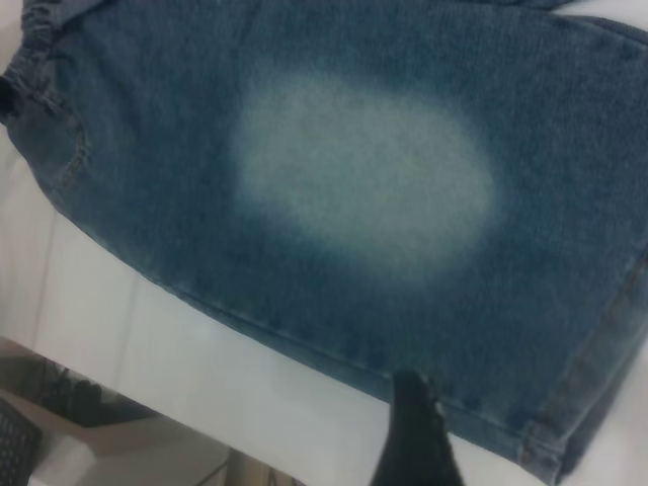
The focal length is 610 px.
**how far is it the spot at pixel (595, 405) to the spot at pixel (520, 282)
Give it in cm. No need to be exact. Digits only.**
6

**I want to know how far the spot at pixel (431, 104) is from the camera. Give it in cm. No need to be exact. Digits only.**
34

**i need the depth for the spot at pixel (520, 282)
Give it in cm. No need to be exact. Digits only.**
30

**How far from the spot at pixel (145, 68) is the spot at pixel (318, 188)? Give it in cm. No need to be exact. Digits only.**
17

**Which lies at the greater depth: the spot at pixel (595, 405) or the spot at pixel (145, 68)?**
spot at pixel (145, 68)

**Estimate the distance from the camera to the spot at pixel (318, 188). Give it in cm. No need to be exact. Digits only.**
38

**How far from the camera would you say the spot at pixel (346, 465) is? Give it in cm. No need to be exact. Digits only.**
35

